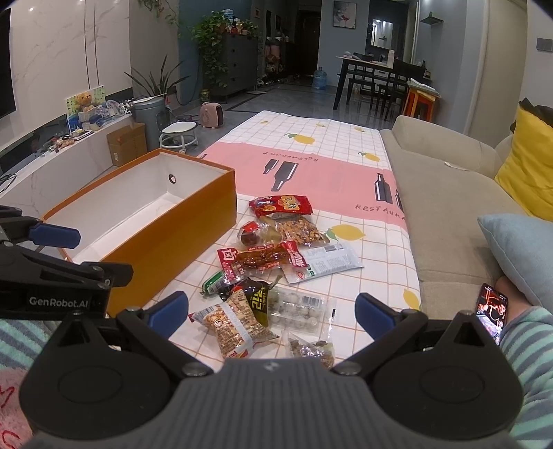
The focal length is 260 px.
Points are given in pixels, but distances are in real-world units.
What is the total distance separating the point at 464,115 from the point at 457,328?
2777mm

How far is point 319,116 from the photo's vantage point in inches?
105.95

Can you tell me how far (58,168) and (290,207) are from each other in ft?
4.975

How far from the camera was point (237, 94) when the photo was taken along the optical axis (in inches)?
137.07

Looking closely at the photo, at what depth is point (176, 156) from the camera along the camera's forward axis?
484 millimetres

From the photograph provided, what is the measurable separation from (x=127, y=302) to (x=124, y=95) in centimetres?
218.6

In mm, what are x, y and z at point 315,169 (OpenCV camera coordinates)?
(112, -177, 692)

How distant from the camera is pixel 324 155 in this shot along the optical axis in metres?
0.773

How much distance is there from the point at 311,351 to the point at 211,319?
118 millimetres

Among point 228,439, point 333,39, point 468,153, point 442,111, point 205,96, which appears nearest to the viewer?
point 228,439

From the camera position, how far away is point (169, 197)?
0.554 m

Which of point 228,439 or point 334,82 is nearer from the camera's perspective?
point 228,439

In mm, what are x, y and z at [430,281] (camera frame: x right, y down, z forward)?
(290, 89, 411)

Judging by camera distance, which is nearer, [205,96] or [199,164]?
[199,164]

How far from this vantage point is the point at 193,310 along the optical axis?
34.3cm

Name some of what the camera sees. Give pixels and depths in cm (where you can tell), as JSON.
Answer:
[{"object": "peanut bag", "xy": [231, 324], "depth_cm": 27.7}, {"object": "striped sleeve", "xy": [528, 331]}, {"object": "phone", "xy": [492, 311]}, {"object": "red packet", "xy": [281, 204], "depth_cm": 50.2}, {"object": "snacks", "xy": [276, 263], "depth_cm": 38.8}]

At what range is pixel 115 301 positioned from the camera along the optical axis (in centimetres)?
28.5

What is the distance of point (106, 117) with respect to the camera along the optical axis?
1.470 m
